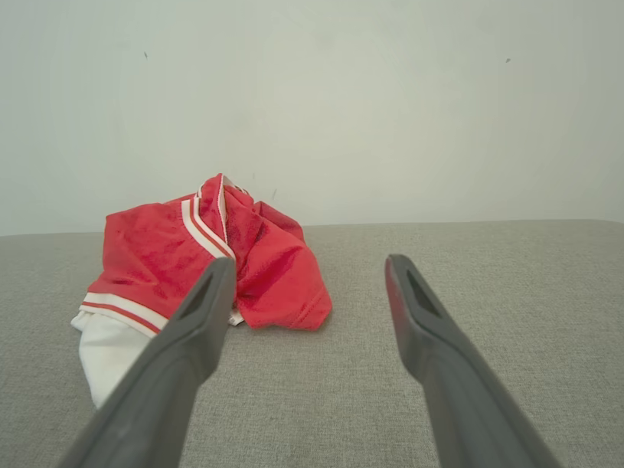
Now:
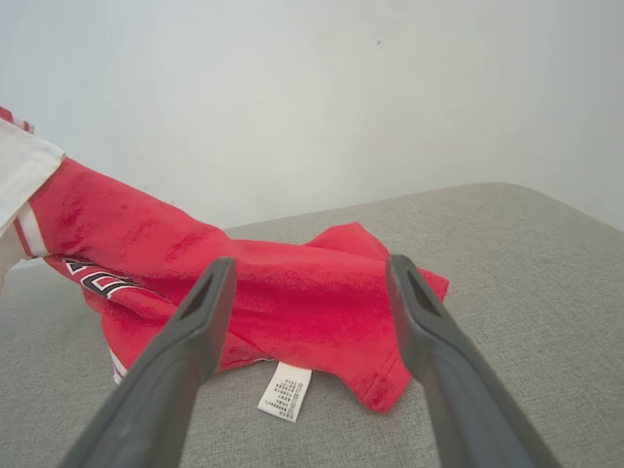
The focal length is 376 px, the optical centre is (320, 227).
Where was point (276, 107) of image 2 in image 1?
[389, 115]
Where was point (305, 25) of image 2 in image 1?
[434, 37]
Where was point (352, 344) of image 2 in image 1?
hidden
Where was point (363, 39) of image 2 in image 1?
[490, 56]
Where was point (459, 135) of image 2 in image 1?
[577, 166]
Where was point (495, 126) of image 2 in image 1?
[620, 162]
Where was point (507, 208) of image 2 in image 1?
out of view
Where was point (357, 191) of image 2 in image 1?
[456, 208]
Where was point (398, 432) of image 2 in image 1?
hidden
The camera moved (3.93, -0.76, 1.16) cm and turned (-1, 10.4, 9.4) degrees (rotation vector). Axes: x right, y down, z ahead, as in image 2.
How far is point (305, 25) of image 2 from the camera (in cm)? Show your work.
In image 1: (434, 37)
Lens distortion: small
Corrected for the turn = (434, 37) rotated by (1, -10.4, -9.4) degrees = (332, 24)
Disparity in x = 332 − 305 = 27 px
Pixels from centre = 332 − 320 = 12 px
Depth = (focal length × move right − pixels from centre × move ahead) / disparity = (376 × 3.93 − 12 × 1.16) / 27 = (1477.68 − 13.92) / 27 = 1463.76 / 27 = 54.2 cm
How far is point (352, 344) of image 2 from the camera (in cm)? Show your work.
In image 1: hidden, so can't triangulate
Depth ≈ 25.2 cm
